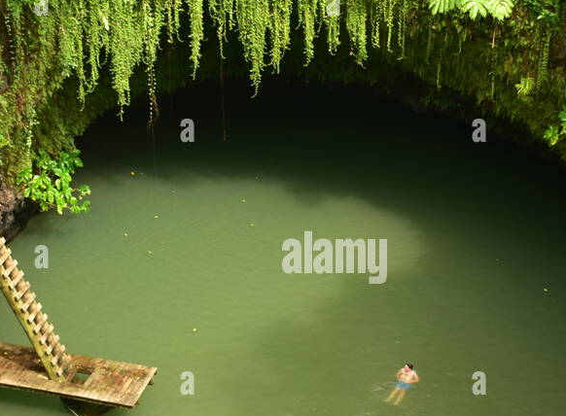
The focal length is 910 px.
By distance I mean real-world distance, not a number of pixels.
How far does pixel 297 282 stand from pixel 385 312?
1282mm

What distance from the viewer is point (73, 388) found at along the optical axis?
1024cm

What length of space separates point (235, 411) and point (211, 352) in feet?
3.36

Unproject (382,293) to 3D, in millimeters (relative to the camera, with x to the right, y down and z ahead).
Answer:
(1309, 1116, 11799)

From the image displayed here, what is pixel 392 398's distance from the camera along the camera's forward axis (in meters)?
10.2

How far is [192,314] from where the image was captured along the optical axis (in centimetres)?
1155

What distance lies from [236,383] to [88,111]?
564 centimetres

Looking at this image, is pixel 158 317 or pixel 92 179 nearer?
pixel 158 317

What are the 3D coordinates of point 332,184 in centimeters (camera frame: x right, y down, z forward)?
(75, -35, 1387)

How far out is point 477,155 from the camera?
575 inches

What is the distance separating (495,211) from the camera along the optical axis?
13317 mm

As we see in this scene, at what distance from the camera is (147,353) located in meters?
11.0

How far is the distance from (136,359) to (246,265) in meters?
2.11

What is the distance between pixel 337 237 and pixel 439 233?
1.46m

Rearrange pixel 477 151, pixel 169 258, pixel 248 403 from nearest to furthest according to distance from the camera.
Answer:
pixel 248 403 < pixel 169 258 < pixel 477 151

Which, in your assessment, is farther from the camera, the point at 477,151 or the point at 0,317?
the point at 477,151

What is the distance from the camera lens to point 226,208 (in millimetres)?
13367

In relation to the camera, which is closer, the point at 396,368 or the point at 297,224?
the point at 396,368

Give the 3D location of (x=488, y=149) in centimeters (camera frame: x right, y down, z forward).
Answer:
(335, -95, 1475)

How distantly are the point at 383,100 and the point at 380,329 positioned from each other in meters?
5.77

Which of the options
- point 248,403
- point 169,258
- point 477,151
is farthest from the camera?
point 477,151

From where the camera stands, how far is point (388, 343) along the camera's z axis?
36.0 feet

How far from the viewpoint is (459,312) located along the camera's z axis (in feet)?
37.7
